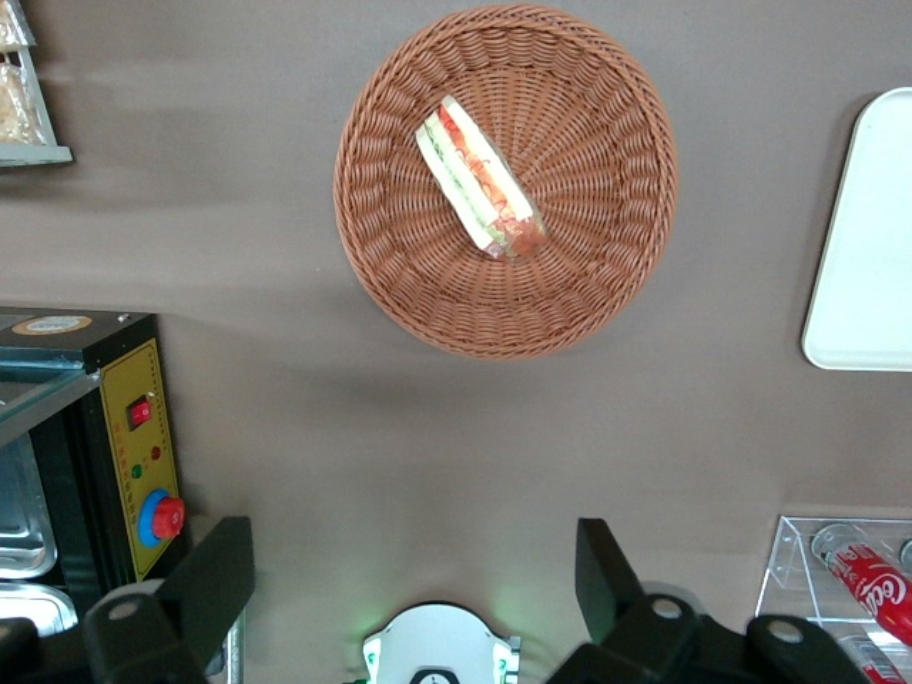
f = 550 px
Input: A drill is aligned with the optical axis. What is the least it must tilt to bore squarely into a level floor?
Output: 19°.
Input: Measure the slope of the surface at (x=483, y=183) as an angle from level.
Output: 43°.
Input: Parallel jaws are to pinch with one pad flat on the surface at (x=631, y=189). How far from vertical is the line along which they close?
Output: 58°.
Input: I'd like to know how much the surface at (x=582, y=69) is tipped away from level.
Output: 66°.
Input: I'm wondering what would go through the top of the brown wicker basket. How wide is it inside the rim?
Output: 27.4 cm.
